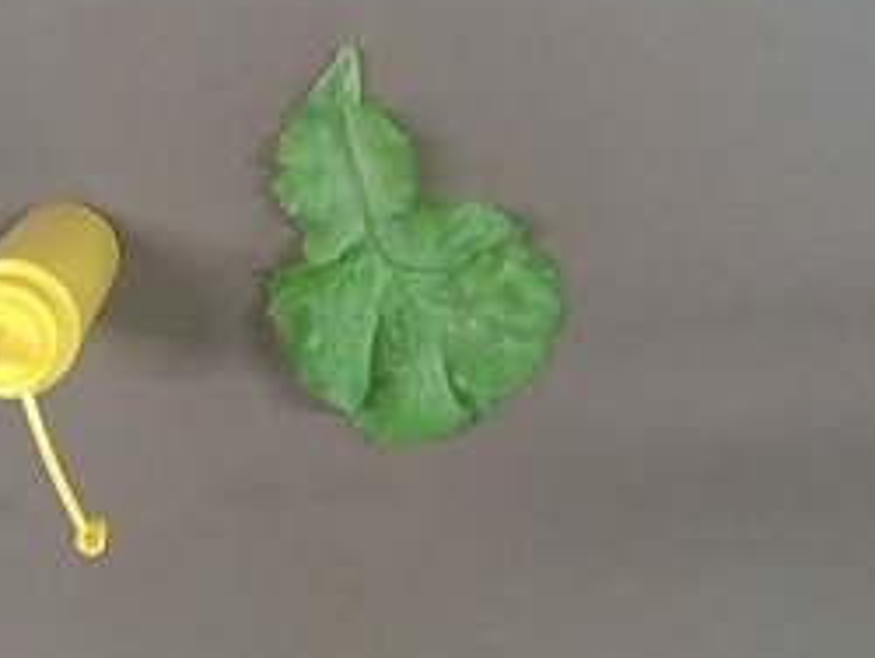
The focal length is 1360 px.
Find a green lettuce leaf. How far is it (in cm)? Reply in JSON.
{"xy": [418, 309], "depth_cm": 57.6}
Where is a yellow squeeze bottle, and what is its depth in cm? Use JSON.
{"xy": [22, 302], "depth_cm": 43.8}
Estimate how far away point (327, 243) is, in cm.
57.1
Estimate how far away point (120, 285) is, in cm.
59.1
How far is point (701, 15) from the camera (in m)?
0.57
